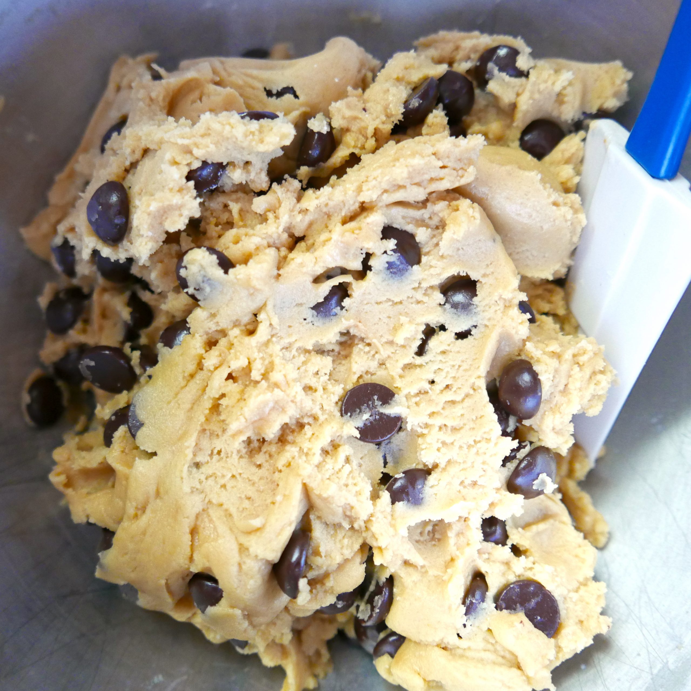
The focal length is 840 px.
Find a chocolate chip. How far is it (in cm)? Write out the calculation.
Location: (292, 562)
Edges: (285, 593), (301, 528)
Size in pixels = sqrt((301 - 285)^2 + (593 - 528)^2) = 67 px
Real size ≈ 1.0 cm
Depth = focal length * real size / size in pixels = 840 * 1.0 / 67 = 12.5 cm
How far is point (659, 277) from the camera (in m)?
0.14
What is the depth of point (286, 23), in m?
0.17
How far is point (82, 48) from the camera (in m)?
0.16
